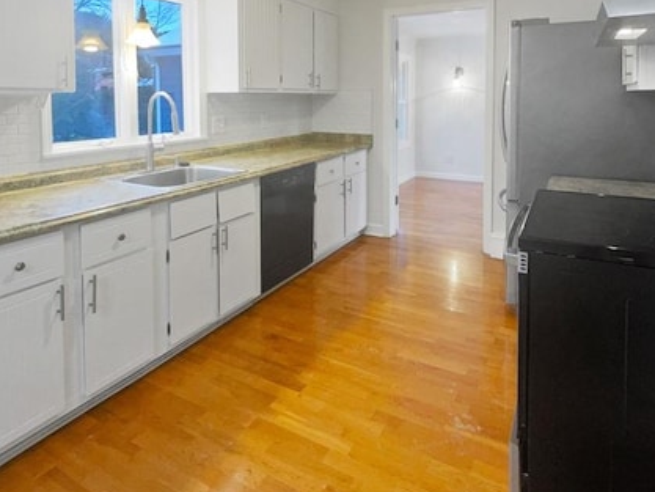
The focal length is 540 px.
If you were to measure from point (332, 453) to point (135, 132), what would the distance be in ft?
7.31

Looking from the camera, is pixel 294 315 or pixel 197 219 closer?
pixel 197 219

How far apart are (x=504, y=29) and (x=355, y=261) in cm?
221

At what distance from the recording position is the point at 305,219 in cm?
395

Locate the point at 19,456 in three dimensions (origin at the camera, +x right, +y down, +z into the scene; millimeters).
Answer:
(-1152, 783, 2013)

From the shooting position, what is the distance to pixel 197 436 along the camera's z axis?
2.17 meters

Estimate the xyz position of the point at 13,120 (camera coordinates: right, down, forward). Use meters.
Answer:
(-1.48, -0.59, 2.44)

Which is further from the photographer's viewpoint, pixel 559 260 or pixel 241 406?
pixel 241 406

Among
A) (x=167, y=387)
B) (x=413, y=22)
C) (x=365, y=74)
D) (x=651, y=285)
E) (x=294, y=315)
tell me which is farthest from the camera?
(x=413, y=22)

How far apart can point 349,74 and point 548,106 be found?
7.72 ft

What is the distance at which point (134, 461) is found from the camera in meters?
2.01

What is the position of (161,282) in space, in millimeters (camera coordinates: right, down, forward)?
(-801, 170, 2568)

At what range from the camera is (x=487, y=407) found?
242 centimetres

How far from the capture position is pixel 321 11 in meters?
4.55

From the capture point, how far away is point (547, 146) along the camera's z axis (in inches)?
122

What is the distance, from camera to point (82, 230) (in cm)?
208

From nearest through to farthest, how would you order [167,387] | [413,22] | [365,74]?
[167,387]
[365,74]
[413,22]

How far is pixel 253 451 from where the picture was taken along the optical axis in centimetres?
209

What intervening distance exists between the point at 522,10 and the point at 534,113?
1.60 metres

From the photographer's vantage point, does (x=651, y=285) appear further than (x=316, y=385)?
No

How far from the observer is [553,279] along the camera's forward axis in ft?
5.12

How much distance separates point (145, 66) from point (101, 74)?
1.14ft

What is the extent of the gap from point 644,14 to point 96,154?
2.59 m
